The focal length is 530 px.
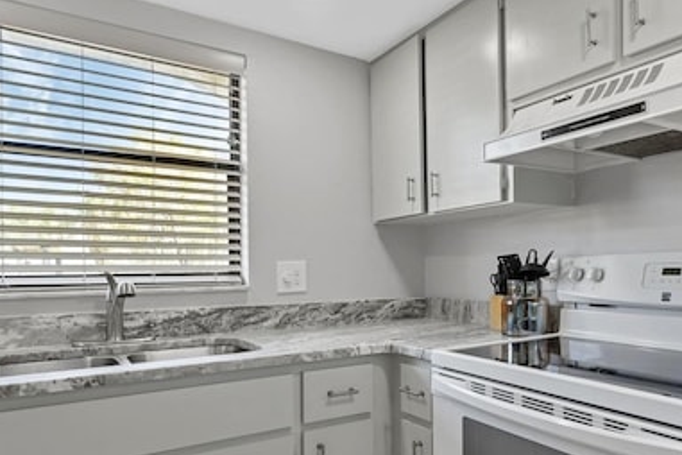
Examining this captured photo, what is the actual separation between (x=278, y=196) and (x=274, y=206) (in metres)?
0.05

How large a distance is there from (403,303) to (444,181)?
0.74 meters

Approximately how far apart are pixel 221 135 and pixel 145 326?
33.2 inches

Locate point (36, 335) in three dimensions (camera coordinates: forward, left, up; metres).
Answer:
(1.88, 1.03, -0.38)

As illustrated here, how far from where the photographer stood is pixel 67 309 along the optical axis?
1944 millimetres

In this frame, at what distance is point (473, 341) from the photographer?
179 cm

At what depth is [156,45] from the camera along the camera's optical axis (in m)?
2.19

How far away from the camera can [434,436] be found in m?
1.57

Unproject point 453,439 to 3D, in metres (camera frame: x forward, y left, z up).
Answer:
(1.47, -0.33, -0.62)

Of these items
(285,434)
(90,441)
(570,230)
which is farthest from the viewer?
(570,230)

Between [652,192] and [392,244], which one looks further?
[392,244]

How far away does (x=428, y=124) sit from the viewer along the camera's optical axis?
86.9 inches

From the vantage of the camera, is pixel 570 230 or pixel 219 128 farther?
pixel 219 128

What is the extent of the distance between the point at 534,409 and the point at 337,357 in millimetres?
714

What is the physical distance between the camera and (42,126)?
1.99 meters

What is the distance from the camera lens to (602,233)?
1827mm

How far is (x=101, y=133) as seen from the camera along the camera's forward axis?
2.09 meters

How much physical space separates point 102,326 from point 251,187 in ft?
2.61

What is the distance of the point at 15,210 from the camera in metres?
1.92

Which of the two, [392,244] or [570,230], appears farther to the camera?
[392,244]

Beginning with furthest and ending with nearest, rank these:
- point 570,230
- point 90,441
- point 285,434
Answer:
1. point 570,230
2. point 285,434
3. point 90,441

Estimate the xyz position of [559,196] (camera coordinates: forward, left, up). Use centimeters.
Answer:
(190, -80, 11)

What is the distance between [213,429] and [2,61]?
1429mm
